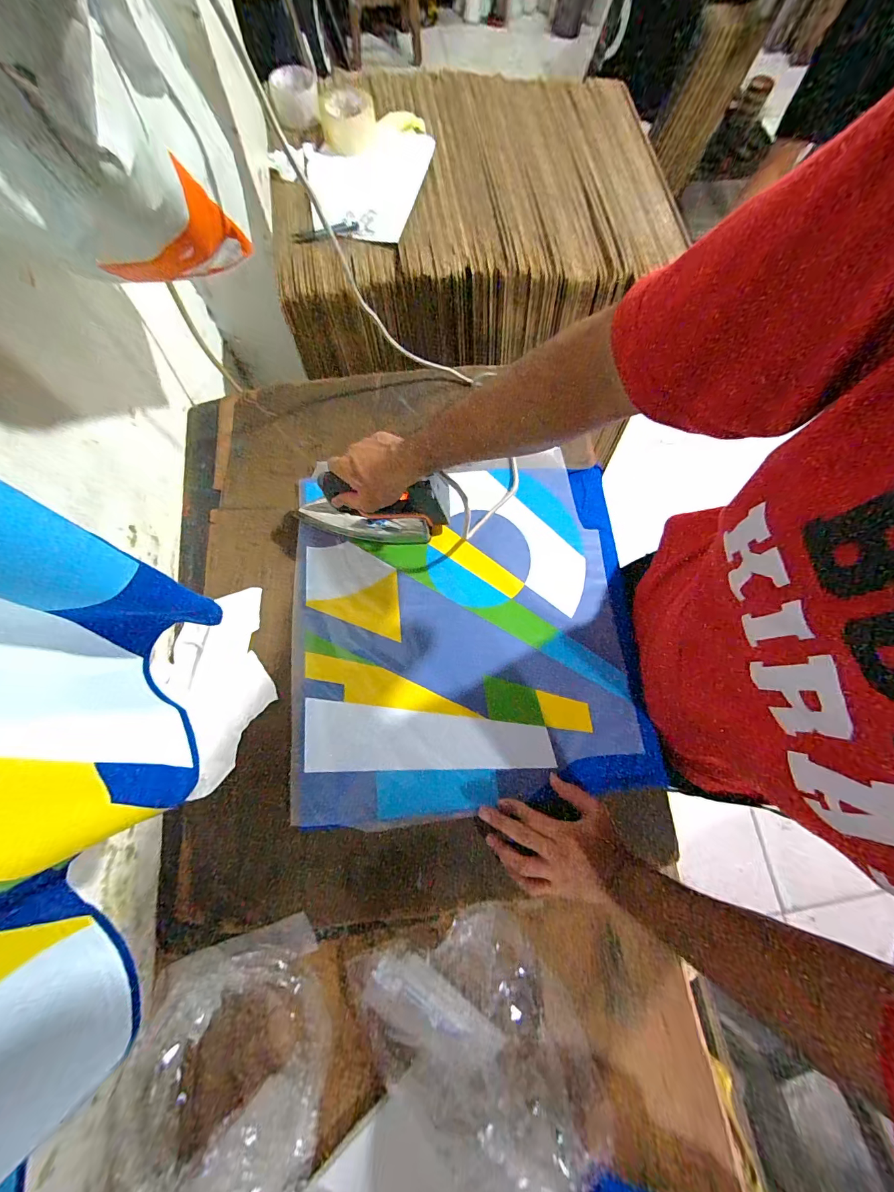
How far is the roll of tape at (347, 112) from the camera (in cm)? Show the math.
Edge pixels: (346, 79), (346, 156)
True size ≈ 14.6 cm
Size in pixels = 156 - 79 = 77 px
Focal length ≈ 390 px
Distance = focal length × true size / size in pixels = 390 × 14.6 / 77 = 73.9 cm
